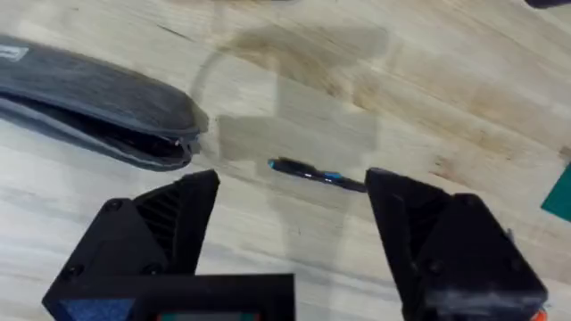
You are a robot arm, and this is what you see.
**Which object lies further away from the lens, pixel (451, 94) or pixel (533, 238)?**
Pixel (533, 238).

**So which is further, pixel (533, 210) or pixel (70, 124)?**
Pixel (533, 210).

**What is the depth value of pixel (257, 197), in inches?**
16.2 in.

**Camera-to-pixel (357, 60) range, in inches?**
15.0 in.

**Please determine how far apart pixel (533, 238) and pixel (451, 94) are. Answer in inches.**
10.7 in.

**Give the depth of pixel (165, 175) relative to the camera. Answer in inches.**
15.2 in.

